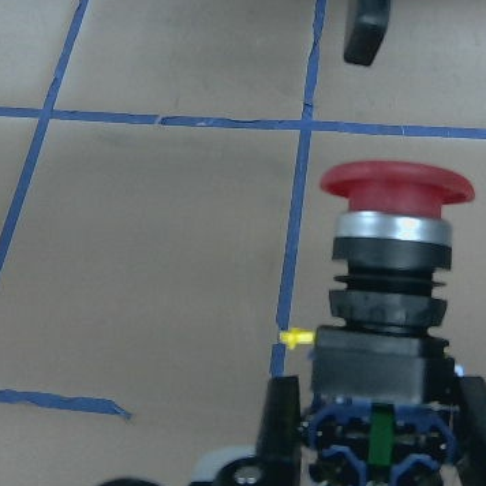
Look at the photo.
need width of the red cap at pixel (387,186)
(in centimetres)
Best guess: 1.2cm.
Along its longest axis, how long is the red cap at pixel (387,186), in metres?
About 0.036m.
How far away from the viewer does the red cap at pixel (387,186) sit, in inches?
Estimated at 5.7in.
